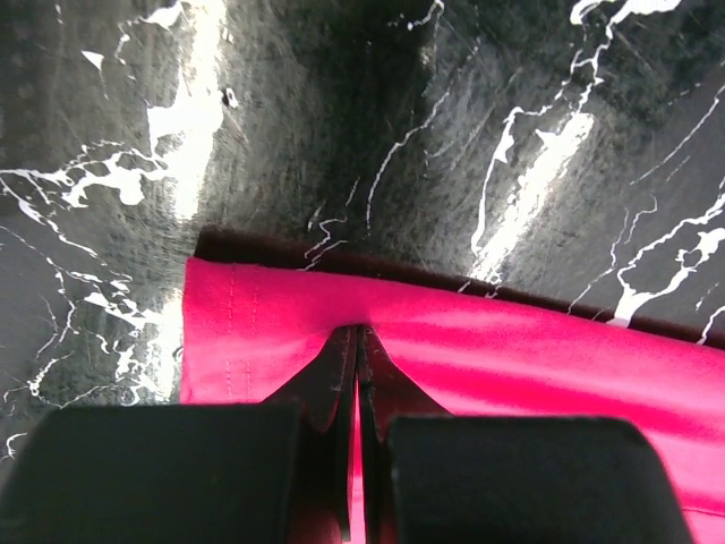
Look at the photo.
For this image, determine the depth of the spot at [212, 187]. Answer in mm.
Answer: I'd estimate 116 millimetres.
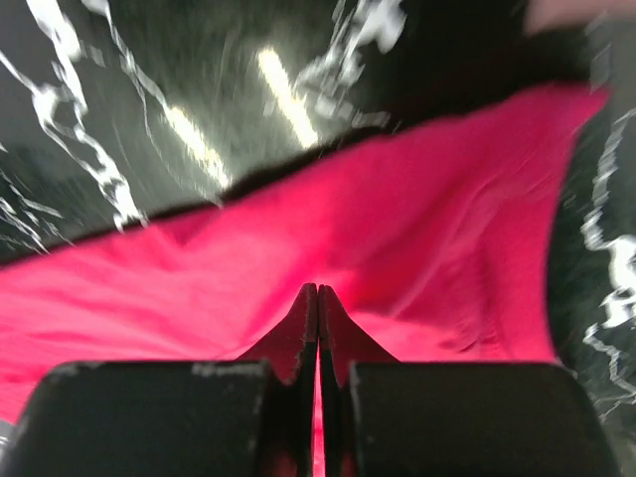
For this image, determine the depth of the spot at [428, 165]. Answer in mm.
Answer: I'd estimate 126 millimetres.
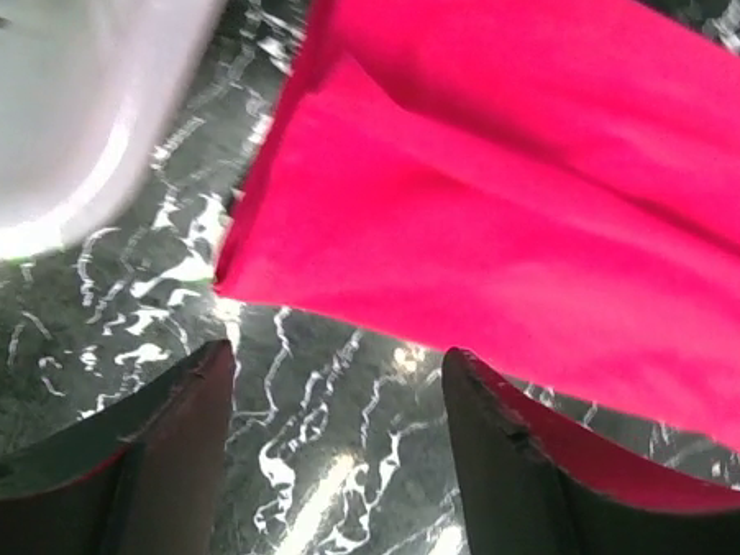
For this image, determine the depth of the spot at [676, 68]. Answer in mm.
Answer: I'd estimate 262 millimetres.
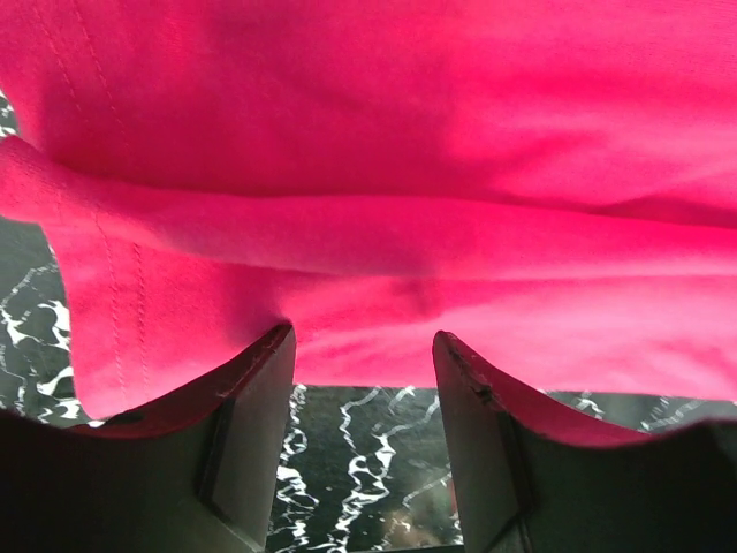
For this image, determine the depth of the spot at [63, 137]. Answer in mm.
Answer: I'd estimate 107 millimetres.
